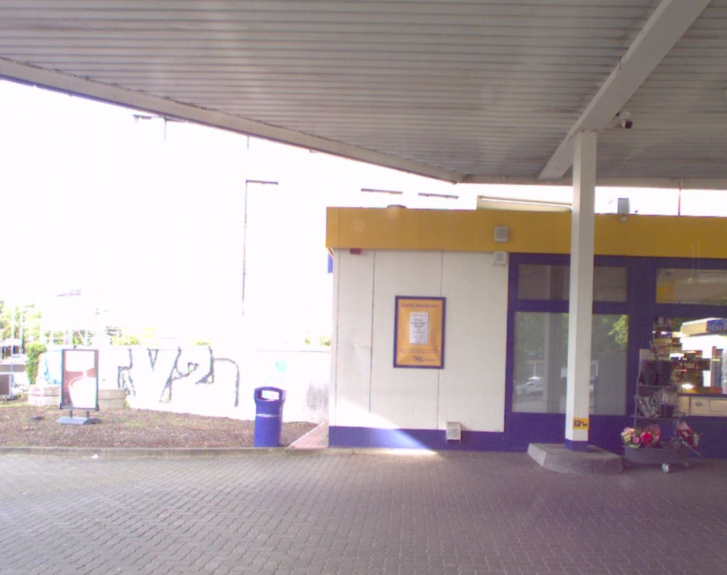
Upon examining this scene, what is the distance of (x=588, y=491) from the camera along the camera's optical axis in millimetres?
6635

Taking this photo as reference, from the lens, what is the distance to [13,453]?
9.83 meters

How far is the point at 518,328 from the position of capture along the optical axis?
932cm

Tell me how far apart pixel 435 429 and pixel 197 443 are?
3.89 m

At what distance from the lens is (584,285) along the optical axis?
8.37 metres

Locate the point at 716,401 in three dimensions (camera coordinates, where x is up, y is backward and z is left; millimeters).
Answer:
(-1640, -8932, -5174)

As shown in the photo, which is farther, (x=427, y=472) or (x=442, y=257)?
(x=442, y=257)

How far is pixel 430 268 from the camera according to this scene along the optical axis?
31.0 feet

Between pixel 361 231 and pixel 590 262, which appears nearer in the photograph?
pixel 590 262

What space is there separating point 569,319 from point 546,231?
1.43m

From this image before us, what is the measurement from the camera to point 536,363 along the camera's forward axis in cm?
924

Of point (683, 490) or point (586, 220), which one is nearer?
point (683, 490)

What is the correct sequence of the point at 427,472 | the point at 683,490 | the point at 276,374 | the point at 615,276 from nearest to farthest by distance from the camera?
the point at 683,490 → the point at 427,472 → the point at 615,276 → the point at 276,374

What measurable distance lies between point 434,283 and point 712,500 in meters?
4.62

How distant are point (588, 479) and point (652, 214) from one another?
4104mm

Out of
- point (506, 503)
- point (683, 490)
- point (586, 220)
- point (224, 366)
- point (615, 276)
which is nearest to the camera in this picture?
point (506, 503)

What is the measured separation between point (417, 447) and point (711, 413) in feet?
14.2

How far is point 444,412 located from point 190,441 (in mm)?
4249

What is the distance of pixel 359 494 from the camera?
6.66 meters

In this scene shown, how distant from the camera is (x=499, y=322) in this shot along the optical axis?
365 inches

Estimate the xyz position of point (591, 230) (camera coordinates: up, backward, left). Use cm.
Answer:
(73, -846, -305)

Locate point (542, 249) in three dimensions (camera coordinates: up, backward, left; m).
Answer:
(0.53, -9.28, -2.63)

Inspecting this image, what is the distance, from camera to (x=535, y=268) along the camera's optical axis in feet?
30.8
